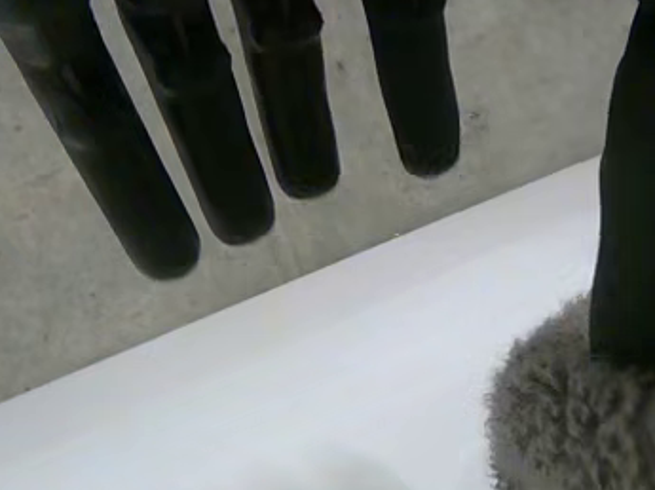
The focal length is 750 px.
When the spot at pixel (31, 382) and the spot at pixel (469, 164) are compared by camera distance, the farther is the spot at pixel (469, 164).
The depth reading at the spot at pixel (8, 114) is fifty-seven centimetres.
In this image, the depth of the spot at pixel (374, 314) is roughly forty-nine centimetres.
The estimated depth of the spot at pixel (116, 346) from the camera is sixty centimetres.
